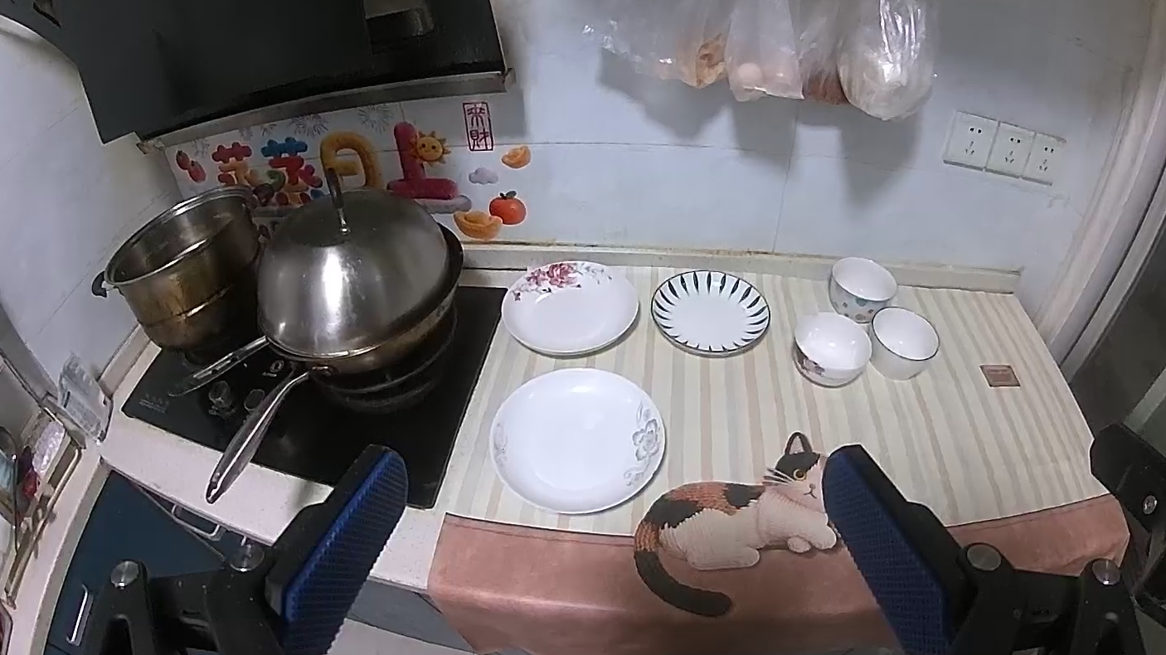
The width of the blue-striped plate at [709, 312] is 184mm.
Given the small brown square and the lidded wok, the farther one from the lens is the small brown square.
Measured from the camera, the steel pot is 553mm away.
Measured point to point, the steel pot at [187, 264] and the pink-flowered plate at [568, 308] are 615mm apart.
